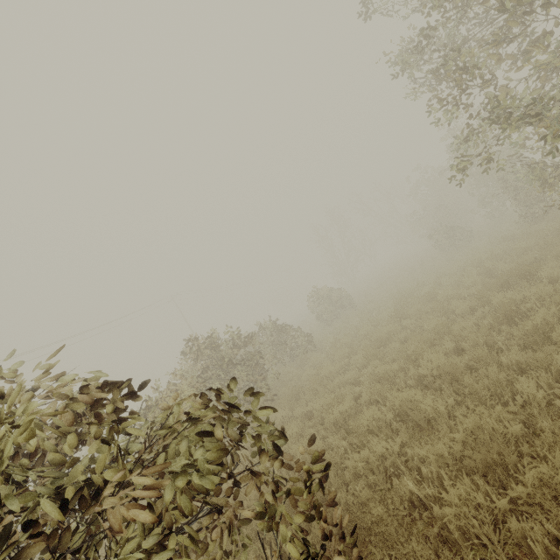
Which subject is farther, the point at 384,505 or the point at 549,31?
the point at 549,31

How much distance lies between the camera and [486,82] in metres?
5.51

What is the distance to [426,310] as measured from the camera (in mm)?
9711

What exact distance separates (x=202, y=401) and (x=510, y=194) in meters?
15.6

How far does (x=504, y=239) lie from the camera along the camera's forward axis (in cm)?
1191

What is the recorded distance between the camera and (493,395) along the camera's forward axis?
4.24 meters

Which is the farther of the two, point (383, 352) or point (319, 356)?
point (319, 356)

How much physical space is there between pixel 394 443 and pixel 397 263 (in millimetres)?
27485

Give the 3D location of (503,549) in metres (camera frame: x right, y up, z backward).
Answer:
(2.09, -2.53, -2.62)

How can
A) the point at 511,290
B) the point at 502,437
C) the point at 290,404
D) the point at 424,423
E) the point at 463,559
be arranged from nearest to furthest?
the point at 463,559
the point at 502,437
the point at 424,423
the point at 511,290
the point at 290,404

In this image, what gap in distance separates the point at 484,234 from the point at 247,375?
1603 cm

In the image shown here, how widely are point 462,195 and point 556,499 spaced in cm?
3015

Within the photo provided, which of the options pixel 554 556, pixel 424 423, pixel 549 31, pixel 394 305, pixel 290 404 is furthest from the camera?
pixel 394 305

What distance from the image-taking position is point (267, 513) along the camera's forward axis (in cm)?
266

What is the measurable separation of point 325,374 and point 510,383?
5355 mm

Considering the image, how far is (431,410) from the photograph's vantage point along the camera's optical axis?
4254mm

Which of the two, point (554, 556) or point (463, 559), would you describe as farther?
point (463, 559)

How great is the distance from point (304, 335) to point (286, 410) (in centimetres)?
635

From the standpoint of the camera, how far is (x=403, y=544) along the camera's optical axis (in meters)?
2.84

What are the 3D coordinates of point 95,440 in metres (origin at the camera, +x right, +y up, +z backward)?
(-1.41, -1.23, -2.15)

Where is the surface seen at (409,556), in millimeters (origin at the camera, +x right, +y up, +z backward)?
(1306, -2775, -2814)

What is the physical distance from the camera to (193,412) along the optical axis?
2600 mm
